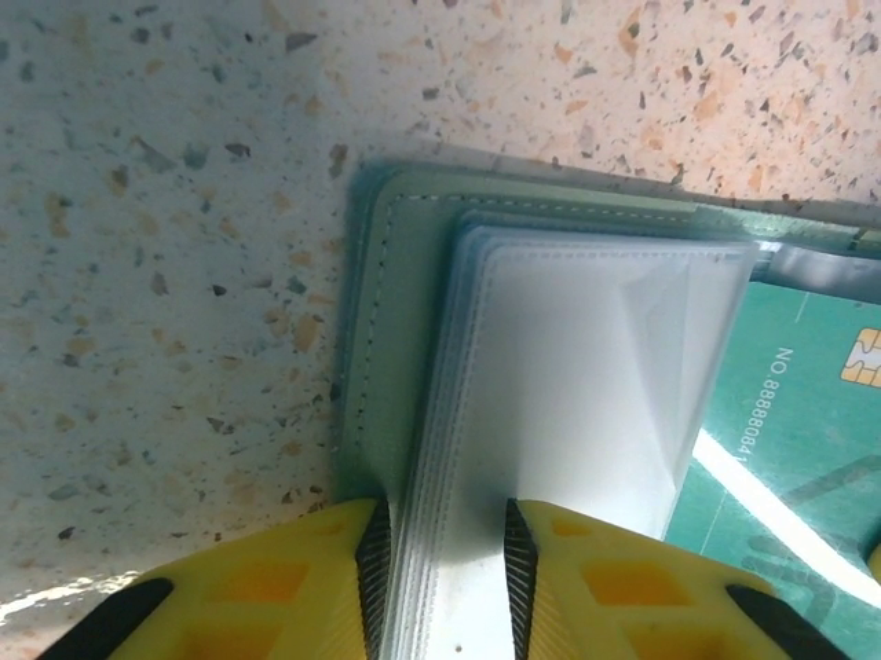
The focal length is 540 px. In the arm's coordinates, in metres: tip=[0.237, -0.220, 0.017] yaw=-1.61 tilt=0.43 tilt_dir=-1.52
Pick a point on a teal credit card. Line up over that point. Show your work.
Teal credit card: pixel (805, 414)
Where the gripper would land: (447, 525)
Offset right in the image ≈ 0.076 m
Offset up in the image ≈ 0.008 m
Image right, in the arm's axes = (cos(yaw), sin(yaw)) = (cos(-1.61), sin(-1.61)) = (-0.039, -0.999)
Image up, in the arm's axes = (-sin(yaw), cos(yaw)) = (0.999, -0.039)
Move = offset right × image right + offset up × image up = 0.076 × (-0.039, -0.999) + 0.008 × (0.999, -0.039) = (0.005, -0.076) m
New position = tip + move = (0.237, -0.220) + (0.005, -0.076) = (0.242, -0.296) m
Distance to move = √(0.005² + (-0.076)²) = 0.076 m
Already lined up (within 0.02 m)? 0.076 ≥ 0.02, so no
